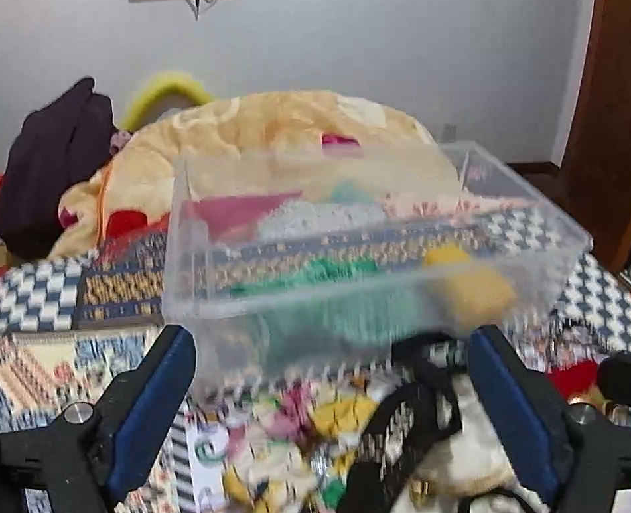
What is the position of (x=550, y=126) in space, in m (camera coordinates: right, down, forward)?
(1.404, -0.756, 2.057)

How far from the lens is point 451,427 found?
14.7 cm

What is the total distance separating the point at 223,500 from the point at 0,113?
1.75 metres

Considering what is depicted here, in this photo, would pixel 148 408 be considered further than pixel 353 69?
No

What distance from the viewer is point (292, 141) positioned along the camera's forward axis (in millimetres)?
790

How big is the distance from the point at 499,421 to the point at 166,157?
0.79 metres

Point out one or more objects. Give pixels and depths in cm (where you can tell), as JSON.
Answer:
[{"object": "beige quilt", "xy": [292, 139]}, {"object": "colourful cloth", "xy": [292, 444], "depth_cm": 17.1}, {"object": "dark garment", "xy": [54, 172], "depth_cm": 67.6}, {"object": "clear plastic box", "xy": [372, 245]}]

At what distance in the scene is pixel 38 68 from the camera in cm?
117.8

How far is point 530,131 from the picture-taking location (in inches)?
80.20

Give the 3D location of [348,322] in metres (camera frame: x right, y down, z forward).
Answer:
(0.016, 0.033, 0.203)

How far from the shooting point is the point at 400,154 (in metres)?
0.33

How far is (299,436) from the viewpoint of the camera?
0.18 metres

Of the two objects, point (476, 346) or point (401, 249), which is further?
point (401, 249)

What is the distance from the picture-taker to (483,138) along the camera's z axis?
77.51 inches

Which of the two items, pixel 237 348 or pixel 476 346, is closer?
pixel 476 346

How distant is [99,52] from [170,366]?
1.59 m

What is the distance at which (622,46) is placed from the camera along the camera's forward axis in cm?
146.5

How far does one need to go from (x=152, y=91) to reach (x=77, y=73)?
1.066 feet
